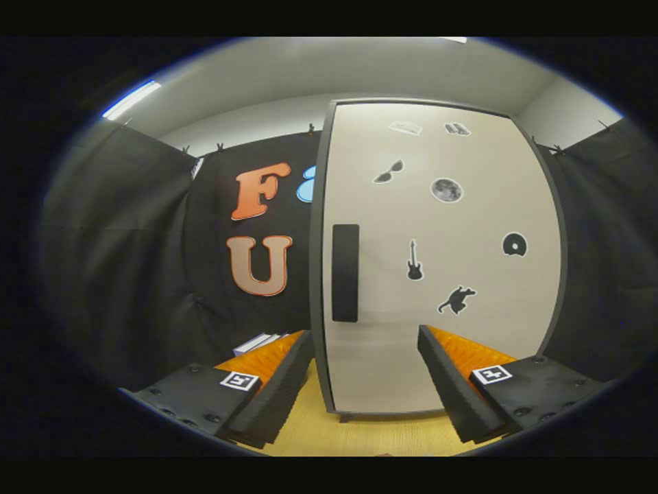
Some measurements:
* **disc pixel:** x=514, y=245
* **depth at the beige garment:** not in the image
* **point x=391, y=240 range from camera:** 27 cm
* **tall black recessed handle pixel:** x=345, y=273
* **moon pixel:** x=446, y=190
